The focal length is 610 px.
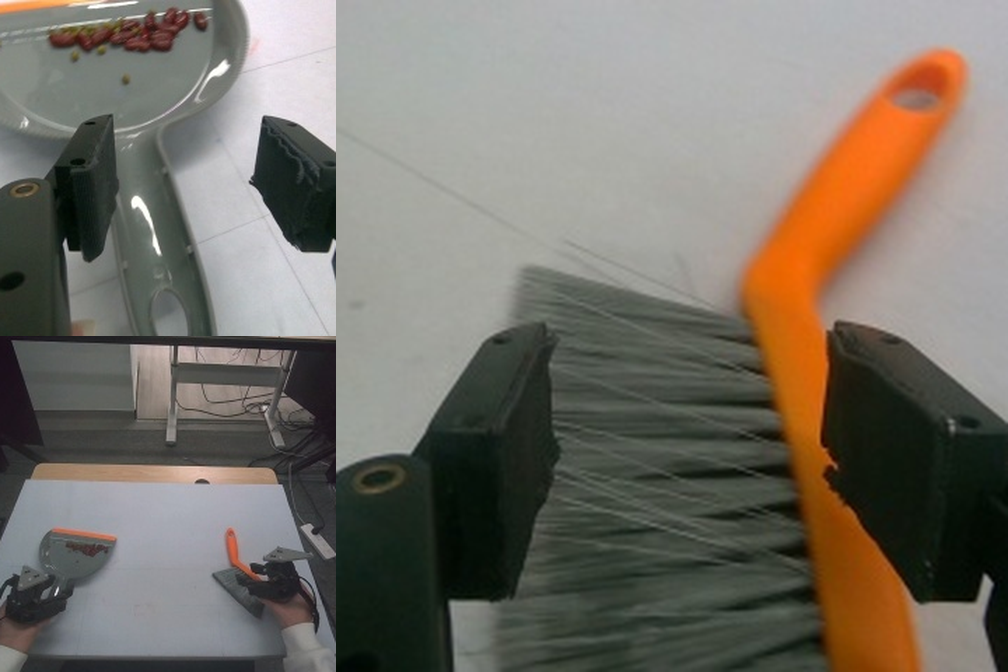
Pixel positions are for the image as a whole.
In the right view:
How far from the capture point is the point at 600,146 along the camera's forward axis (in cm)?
20.0

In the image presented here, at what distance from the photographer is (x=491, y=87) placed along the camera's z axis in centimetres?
21.9

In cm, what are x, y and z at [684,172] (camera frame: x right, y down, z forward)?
(0.4, -5.1, 19.2)

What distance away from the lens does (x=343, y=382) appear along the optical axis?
0.529 feet

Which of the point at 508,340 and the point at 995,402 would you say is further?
the point at 995,402

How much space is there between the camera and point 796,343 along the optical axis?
14.5 cm

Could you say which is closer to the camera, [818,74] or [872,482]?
[872,482]

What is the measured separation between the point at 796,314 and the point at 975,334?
4.6cm

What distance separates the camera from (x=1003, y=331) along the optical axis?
0.157 metres

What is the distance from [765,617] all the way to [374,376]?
0.388 ft

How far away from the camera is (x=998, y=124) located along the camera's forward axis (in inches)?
7.59

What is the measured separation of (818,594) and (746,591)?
0.042 ft

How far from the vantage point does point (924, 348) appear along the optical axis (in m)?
0.156

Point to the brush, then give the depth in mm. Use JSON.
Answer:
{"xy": [771, 420], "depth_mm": 138}

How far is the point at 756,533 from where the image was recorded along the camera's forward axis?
0.392 feet

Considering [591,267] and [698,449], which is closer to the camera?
[698,449]

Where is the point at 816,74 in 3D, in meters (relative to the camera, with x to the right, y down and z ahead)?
(0.049, -0.090, 0.211)

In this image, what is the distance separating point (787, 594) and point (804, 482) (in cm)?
2.1
